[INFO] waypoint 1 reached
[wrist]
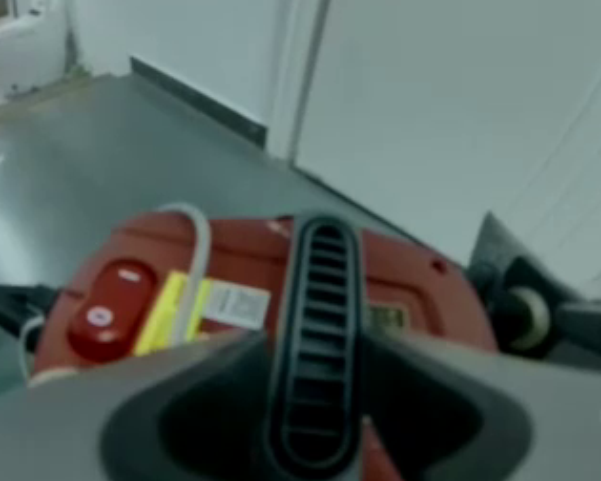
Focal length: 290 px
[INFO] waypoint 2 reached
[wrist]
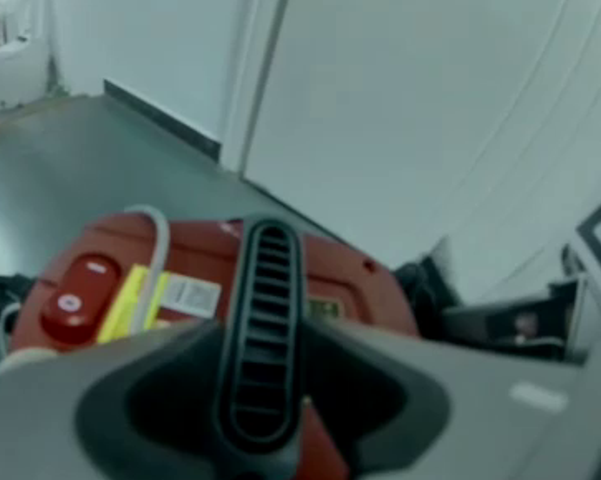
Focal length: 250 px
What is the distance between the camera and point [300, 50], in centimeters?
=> 52 centimetres.
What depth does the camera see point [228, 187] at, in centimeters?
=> 81 centimetres.
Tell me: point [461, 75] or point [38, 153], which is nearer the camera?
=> Point [461, 75].
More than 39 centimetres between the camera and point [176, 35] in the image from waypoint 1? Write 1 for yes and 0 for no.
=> 1
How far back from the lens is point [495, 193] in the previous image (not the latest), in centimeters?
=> 57 centimetres.
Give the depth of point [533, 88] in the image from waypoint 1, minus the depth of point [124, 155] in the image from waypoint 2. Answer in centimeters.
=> -34 centimetres.
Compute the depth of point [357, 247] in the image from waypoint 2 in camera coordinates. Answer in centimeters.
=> 82 centimetres.
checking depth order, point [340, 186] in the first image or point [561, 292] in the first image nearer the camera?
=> Point [561, 292] in the first image.
